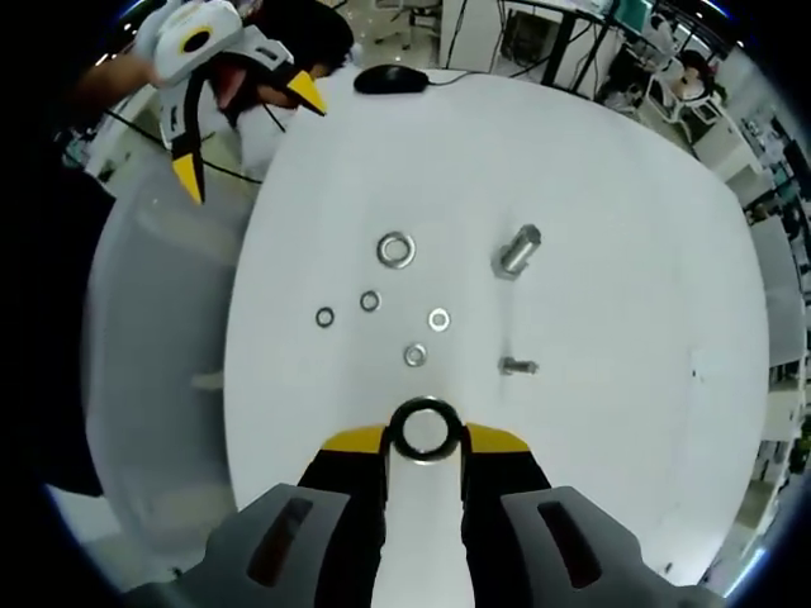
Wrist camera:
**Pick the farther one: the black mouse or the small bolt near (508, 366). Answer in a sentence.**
I'd go with the black mouse.

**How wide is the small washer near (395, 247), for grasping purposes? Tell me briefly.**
Close to 3.5 centimetres.

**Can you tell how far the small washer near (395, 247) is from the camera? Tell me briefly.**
24.4 centimetres, roughly.

